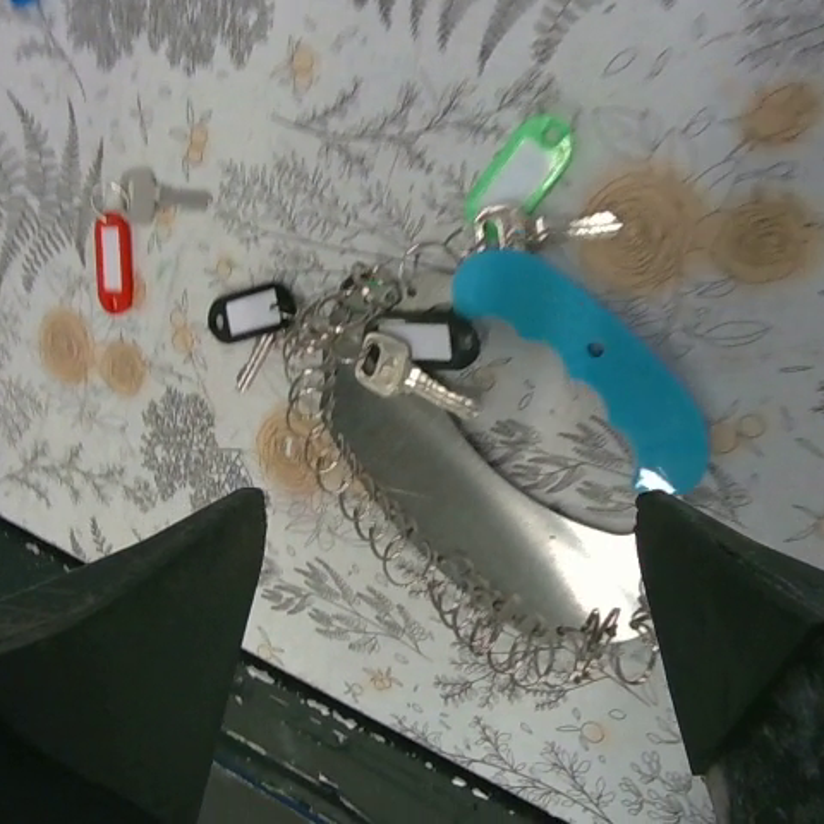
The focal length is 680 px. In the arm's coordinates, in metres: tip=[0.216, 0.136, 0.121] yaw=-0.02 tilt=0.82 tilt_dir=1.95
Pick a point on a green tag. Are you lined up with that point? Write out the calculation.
Green tag: pixel (524, 170)
Where the gripper would land if it went straight down: (570, 430)
Error right in the image ≈ -0.017 m
Error up in the image ≈ 0.095 m
Image right, in the arm's axes = (cos(yaw), sin(yaw)) = (cos(-0.02), sin(-0.02)) = (1.000, -0.020)
Image up, in the arm's axes = (-sin(yaw), cos(yaw)) = (0.020, 1.000)
Move = error right * image right + error up * image up = -0.017 * (1.000, -0.020) + 0.095 * (0.020, 1.000) = (-0.015, 0.095) m
Goal = tip + move = (0.216, 0.136) + (-0.015, 0.095) = (0.201, 0.231) m
Distance to move = sqrt((-0.015)^2 + 0.095^2) = 0.096 m
Lined up (within 0.02 m)? 0.096 >= 0.02, so no
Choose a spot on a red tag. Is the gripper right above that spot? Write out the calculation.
Red tag: pixel (112, 230)
Where the gripper would land if it went straight down: (570, 430)
Error right in the image ≈ -0.220 m
Error up in the image ≈ 0.086 m
Image right, in the arm's axes = (cos(yaw), sin(yaw)) = (cos(-0.02), sin(-0.02)) = (1.000, -0.020)
Image up, in the arm's axes = (-sin(yaw), cos(yaw)) = (0.020, 1.000)
Move = error right * image right + error up * image up = -0.220 * (1.000, -0.020) + 0.086 * (0.020, 1.000) = (-0.218, 0.090) m
Goal = tip + move = (0.216, 0.136) + (-0.218, 0.090) = (-0.002, 0.226) m
Distance to move = sqrt((-0.218)^2 + 0.090^2) = 0.236 m
Lined up (within 0.02 m)? 0.236 >= 0.02, so no
